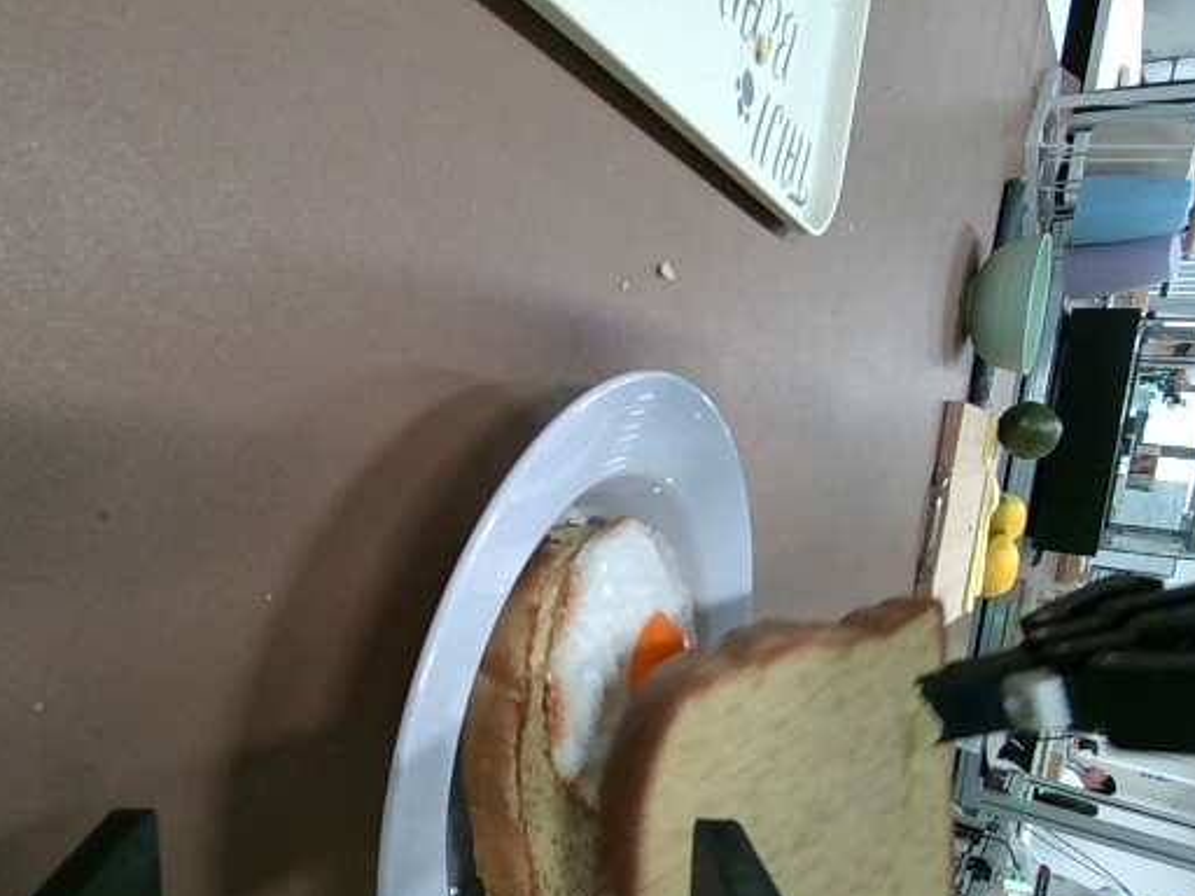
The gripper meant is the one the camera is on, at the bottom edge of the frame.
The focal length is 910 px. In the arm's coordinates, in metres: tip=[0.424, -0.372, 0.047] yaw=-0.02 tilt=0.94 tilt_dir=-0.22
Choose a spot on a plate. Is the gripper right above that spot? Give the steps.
Plate: at (640, 446)
Spot straight below the gripper: (221, 775)
Offset right in the image ≈ 0.134 m
Offset up in the image ≈ 0.057 m
Image right, in the arm's axes = (cos(yaw), sin(yaw)) = (cos(-0.02), sin(-0.02)) = (1.000, -0.020)
Image up, in the arm's axes = (-sin(yaw), cos(yaw)) = (0.020, 1.000)
Move = offset right × image right + offset up × image up = 0.134 × (1.000, -0.020) + 0.057 × (0.020, 1.000) = (0.135, 0.054) m
Goal = tip + move = (0.424, -0.372) + (0.135, 0.054) = (0.559, -0.318) m
Distance to move = √(0.135² + 0.054²) = 0.145 m
Lined up (within 0.02 m)? 0.145 ≥ 0.02, so no
